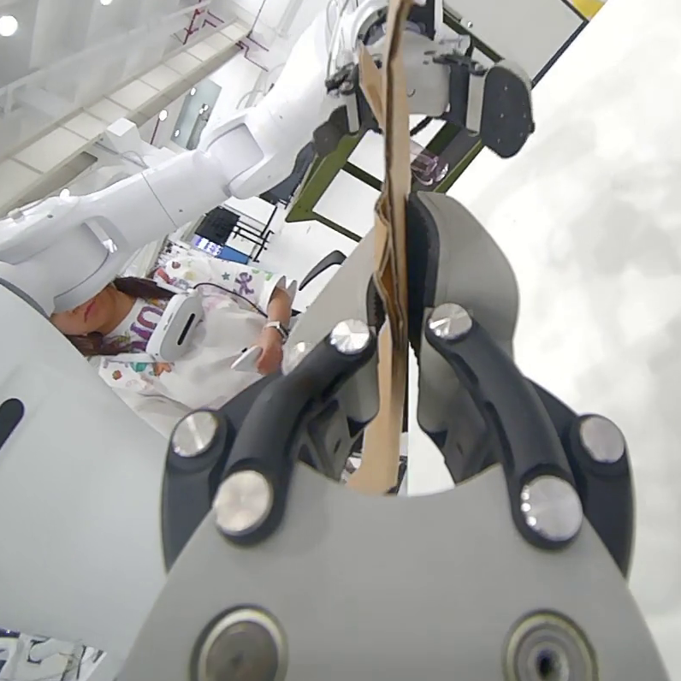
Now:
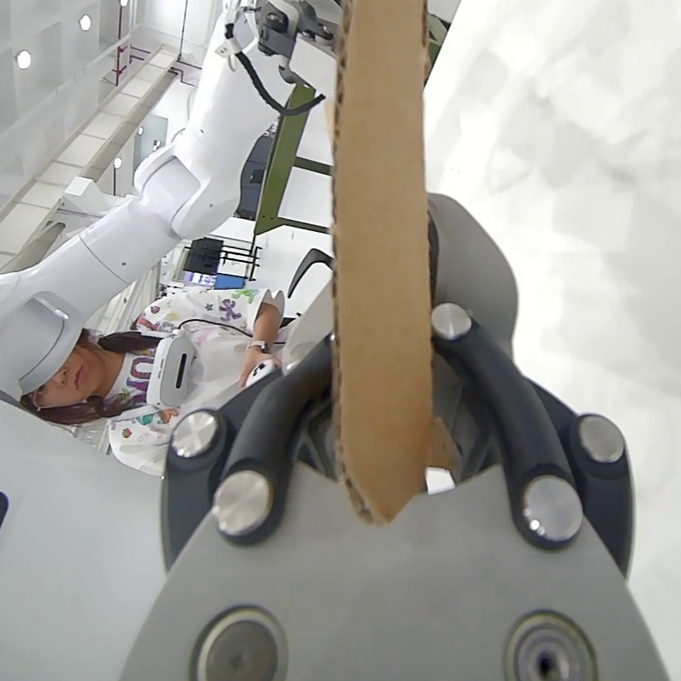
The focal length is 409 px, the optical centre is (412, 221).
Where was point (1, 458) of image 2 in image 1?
[29, 368]
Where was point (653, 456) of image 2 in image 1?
[652, 531]
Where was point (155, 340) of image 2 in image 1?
[168, 294]
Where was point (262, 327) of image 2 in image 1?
[277, 309]
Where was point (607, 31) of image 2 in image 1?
out of view
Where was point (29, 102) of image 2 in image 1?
[99, 36]
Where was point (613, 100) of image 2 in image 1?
out of view
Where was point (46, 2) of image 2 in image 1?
out of view
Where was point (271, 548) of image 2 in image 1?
on the gripper
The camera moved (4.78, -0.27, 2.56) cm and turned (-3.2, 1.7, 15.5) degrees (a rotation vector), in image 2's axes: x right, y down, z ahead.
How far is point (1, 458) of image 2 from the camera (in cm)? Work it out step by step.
Match in image 1: (29, 368)
Lens distortion: too large to triangulate
Estimated depth ≈ 32.8 cm
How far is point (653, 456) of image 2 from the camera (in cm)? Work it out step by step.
Match in image 1: (652, 531)
Lens distortion: too large to triangulate
Estimated depth ≈ 22.6 cm
